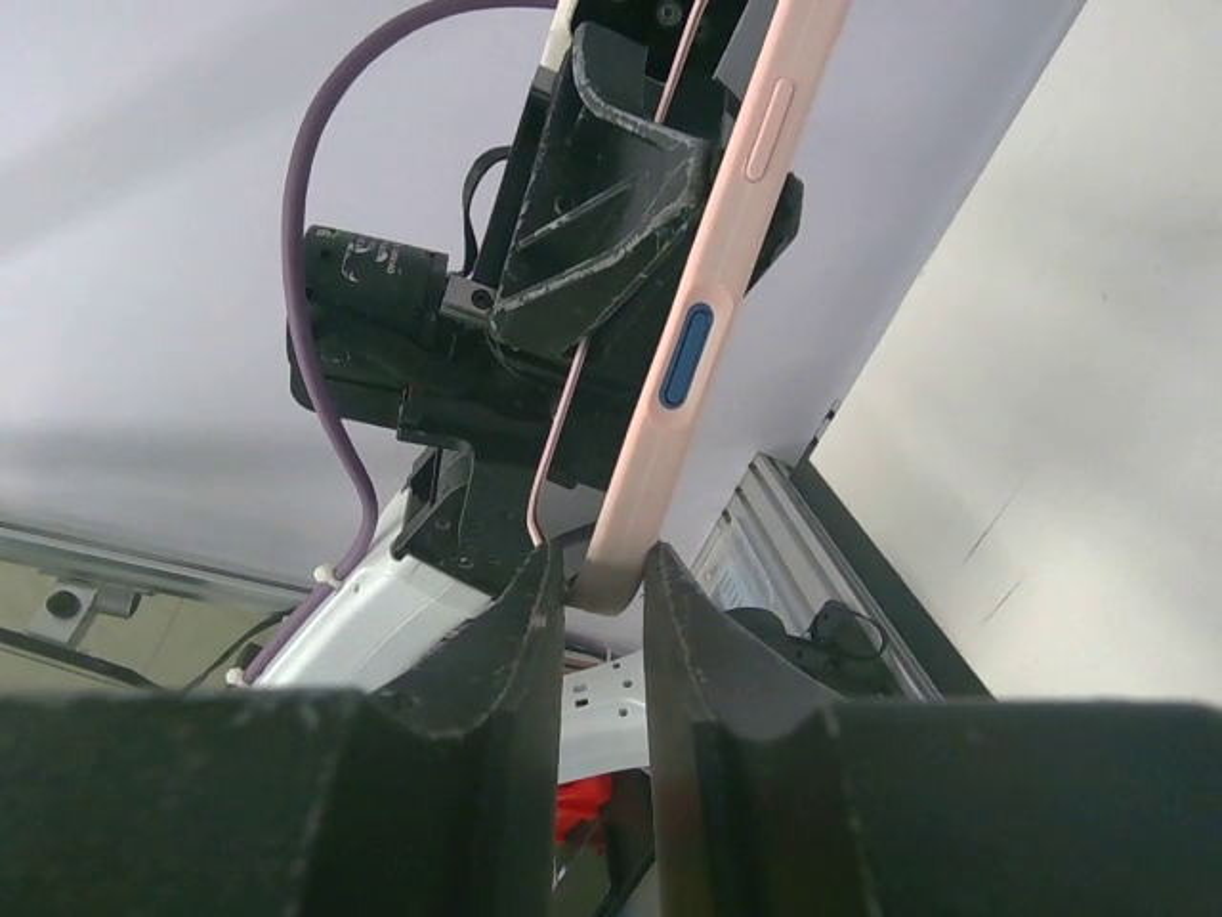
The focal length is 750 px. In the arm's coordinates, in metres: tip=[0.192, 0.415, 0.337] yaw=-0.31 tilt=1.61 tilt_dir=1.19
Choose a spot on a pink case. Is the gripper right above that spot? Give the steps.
Pink case: at (804, 29)
Going straight down, the gripper lands: right of the image
Error right in the image ~ 0.089 m, after correcting for the viewing angle (in raw pixels, the point is left of the landing spot)
Error up in the image ~ 0.041 m
Image right, in the arm's axes = (cos(yaw), sin(yaw)) = (cos(-0.31), sin(-0.31)) = (0.952, -0.305)
Image up, in the arm's axes = (-sin(yaw), cos(yaw)) = (0.305, 0.952)
Move = error right * image right + error up * image up = 0.089 * (0.952, -0.305) + 0.041 * (0.305, 0.952) = (0.097, 0.012) m
Target = tip + move = (0.192, 0.415) + (0.097, 0.012) = (0.289, 0.427) m
Length of the move = sqrt(0.097**2 + 0.012**2) = 0.098 m
Lined up (within 0.02 m)? 0.098 >= 0.02, so no
